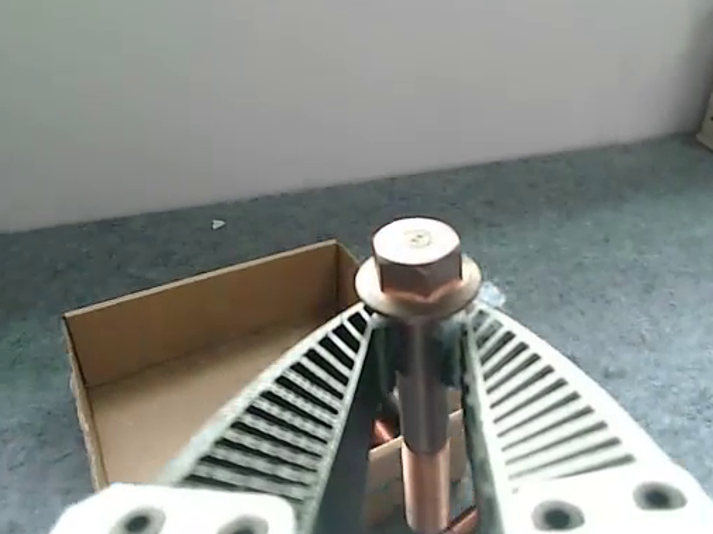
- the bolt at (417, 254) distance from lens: 11 cm
